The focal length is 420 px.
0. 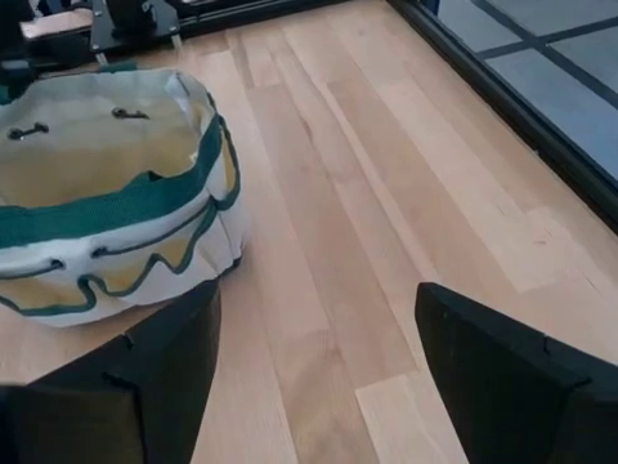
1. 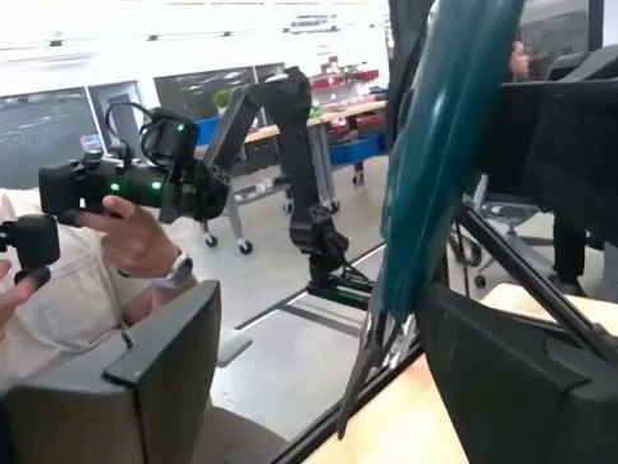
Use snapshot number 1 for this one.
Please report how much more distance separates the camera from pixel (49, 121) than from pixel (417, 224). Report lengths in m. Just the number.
4.218
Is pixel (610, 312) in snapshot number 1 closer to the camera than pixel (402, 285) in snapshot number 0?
No.
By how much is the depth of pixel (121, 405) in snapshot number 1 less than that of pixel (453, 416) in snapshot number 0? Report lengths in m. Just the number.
0.037
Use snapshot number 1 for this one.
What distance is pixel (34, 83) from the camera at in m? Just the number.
4.270
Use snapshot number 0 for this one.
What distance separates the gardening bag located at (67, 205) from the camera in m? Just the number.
0.225
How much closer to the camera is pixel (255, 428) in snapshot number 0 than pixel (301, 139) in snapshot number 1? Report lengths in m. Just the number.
0.350
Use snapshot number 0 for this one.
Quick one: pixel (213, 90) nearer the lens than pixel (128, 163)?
No.
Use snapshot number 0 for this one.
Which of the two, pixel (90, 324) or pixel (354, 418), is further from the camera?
pixel (90, 324)
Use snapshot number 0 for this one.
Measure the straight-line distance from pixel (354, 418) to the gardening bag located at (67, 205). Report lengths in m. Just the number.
0.216
